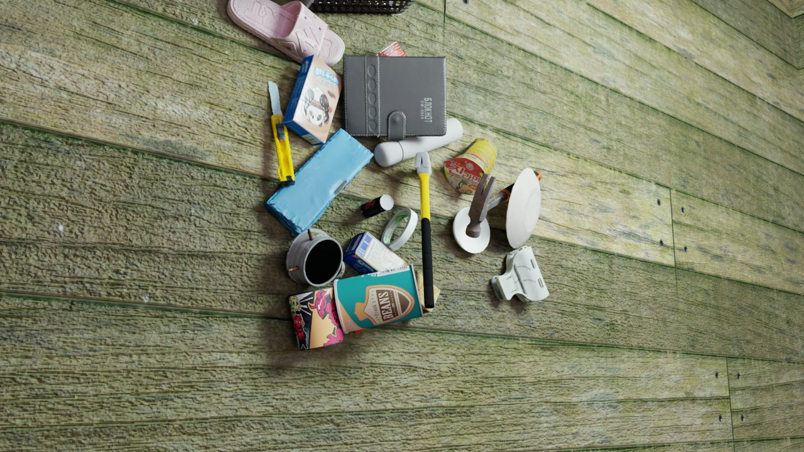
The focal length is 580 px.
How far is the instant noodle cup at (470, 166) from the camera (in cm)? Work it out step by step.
Edge pixels: (449, 184), (497, 150)
Physical size parallel to the image plane ≈ 13.1 cm
Size in the image = sqrt((497 - 449)^2 + (184 - 150)^2) = 59 px
Distance = focal length * physical size / size in the image = 580 * 13.1 / 59 = 128.8 cm
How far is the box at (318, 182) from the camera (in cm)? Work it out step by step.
Edge pixels: (360, 143), (280, 223)
Physical size parallel to the image plane ≈ 21.4 cm
Size in the image = sqrt((360 - 280)^2 + (223 - 143)^2) = 113 px
Distance = focal length * physical size / size in the image = 580 * 21.4 / 113 = 109.8 cm
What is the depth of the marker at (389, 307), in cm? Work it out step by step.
Edge pixels: (355, 303), (415, 303)
Physical size parallel to the image plane ≈ 11.5 cm
Size in the image = 415 - 355 = 60 px
Distance = focal length * physical size / size in the image = 580 * 11.5 / 60 = 111.2 cm
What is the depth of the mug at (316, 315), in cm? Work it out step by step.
Edge pixels: (309, 291), (322, 346)
Physical size parallel to the image plane ≈ 10.3 cm
Size in the image = sqrt((322 - 309)^2 + (346 - 291)^2) = 57 px
Distance = focal length * physical size / size in the image = 580 * 10.3 / 57 = 104.8 cm
